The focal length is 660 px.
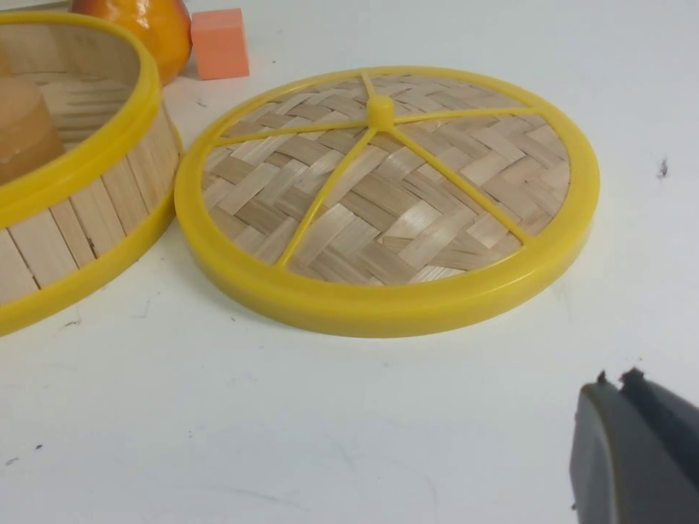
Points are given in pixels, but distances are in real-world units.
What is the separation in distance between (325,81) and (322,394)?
0.217 m

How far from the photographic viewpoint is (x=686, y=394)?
258 millimetres

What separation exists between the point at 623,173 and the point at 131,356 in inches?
10.75

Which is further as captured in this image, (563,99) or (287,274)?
(563,99)

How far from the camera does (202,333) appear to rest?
0.304 m

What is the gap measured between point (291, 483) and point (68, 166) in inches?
6.55

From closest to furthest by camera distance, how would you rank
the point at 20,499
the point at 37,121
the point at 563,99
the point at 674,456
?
the point at 674,456, the point at 20,499, the point at 37,121, the point at 563,99

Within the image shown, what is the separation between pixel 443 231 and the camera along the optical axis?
1.004 ft

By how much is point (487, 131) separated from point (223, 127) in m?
0.150

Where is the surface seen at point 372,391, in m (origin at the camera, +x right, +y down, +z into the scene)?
(0.009, 0.054, 0.272)

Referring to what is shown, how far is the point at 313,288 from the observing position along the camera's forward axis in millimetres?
292

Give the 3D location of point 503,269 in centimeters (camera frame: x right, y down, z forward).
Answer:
(6.8, 0.3, 29.1)

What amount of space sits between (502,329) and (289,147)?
0.492 ft

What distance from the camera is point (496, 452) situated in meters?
0.247

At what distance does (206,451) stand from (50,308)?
11.7 centimetres

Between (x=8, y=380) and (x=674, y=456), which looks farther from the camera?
(x=8, y=380)

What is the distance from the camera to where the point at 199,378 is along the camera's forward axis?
0.934 feet

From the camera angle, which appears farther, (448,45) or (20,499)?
(448,45)

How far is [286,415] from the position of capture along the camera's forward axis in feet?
0.877

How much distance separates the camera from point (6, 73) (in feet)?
1.256

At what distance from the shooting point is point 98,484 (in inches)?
9.91

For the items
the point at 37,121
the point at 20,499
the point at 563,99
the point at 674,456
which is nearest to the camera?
the point at 674,456

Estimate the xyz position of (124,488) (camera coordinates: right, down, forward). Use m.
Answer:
(-0.085, 0.086, 0.249)
